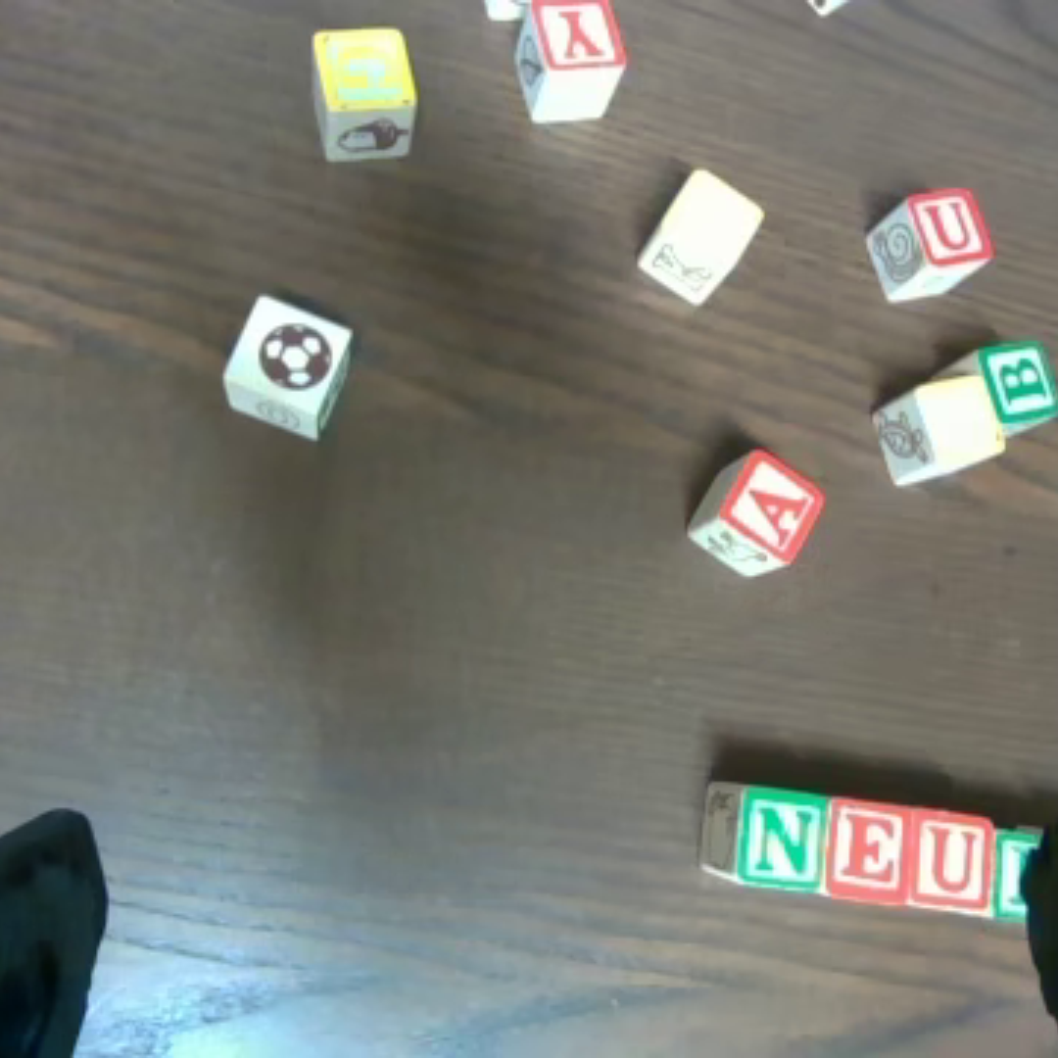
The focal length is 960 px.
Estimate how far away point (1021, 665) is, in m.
0.362
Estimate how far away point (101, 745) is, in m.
0.283
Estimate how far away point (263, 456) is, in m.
0.311
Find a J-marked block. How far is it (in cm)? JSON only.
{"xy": [689, 254], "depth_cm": 33.8}
